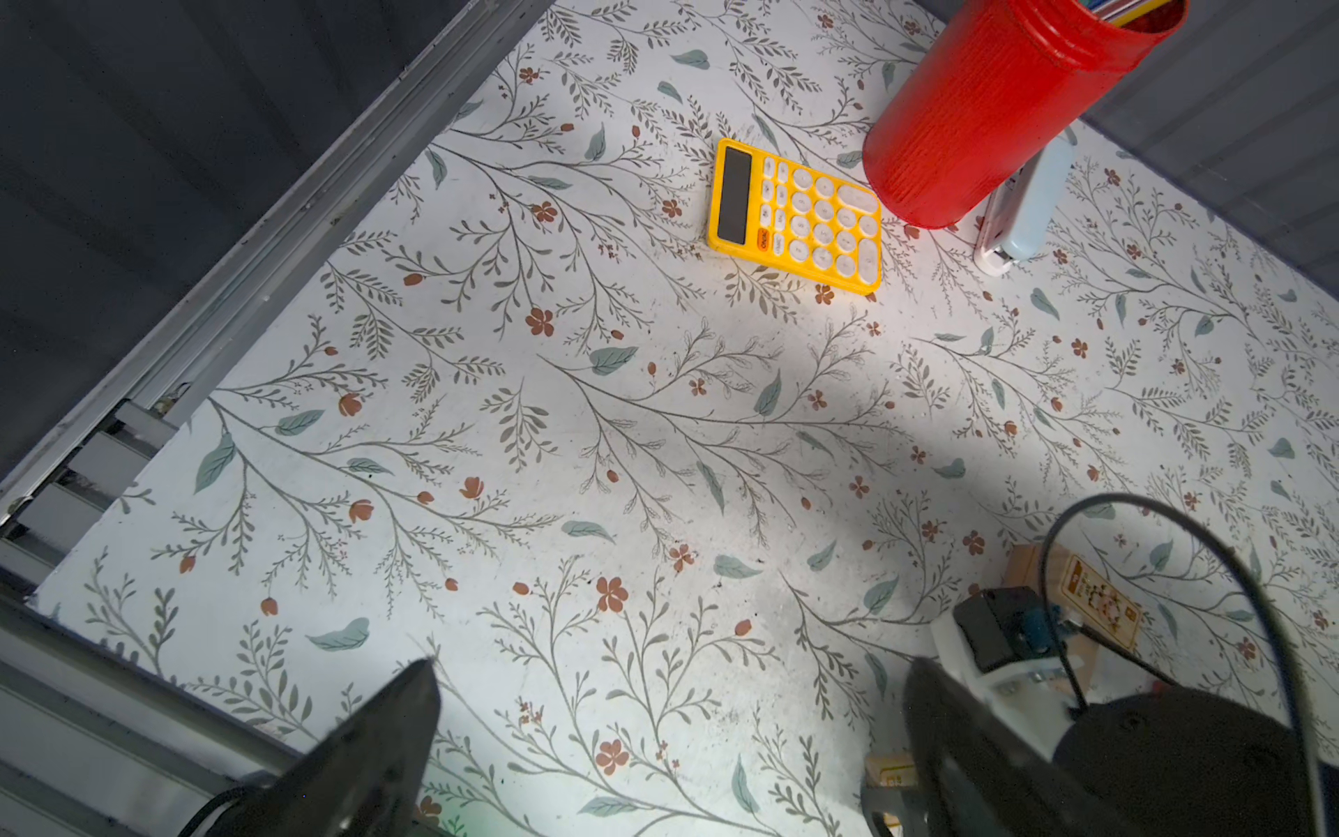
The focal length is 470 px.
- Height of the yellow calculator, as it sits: 1.7 cm.
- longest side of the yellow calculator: 13.6 cm.
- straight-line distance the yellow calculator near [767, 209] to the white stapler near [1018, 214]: 19.9 cm.
